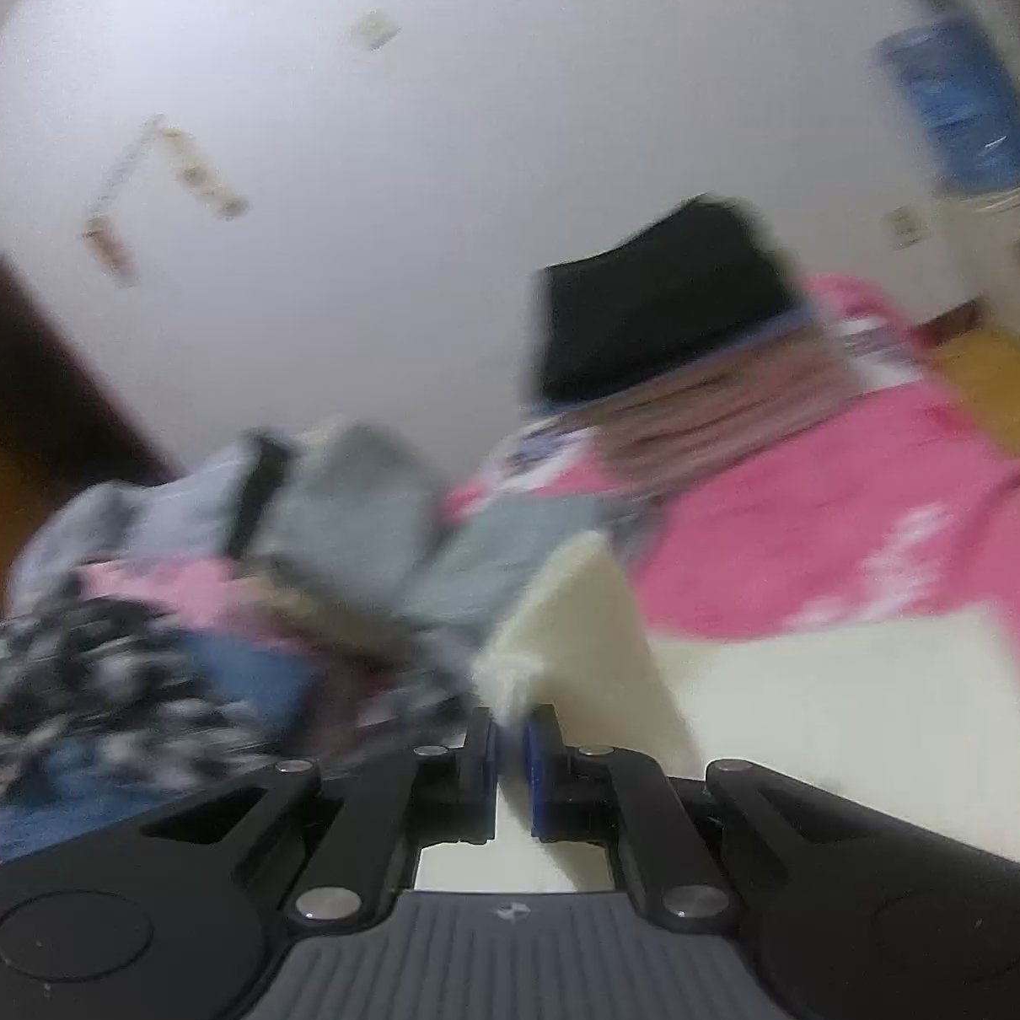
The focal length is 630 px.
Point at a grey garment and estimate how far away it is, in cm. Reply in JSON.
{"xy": [357, 520], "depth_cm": 57.8}
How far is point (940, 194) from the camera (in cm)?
102.9
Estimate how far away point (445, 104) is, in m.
1.187
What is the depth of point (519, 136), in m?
1.213
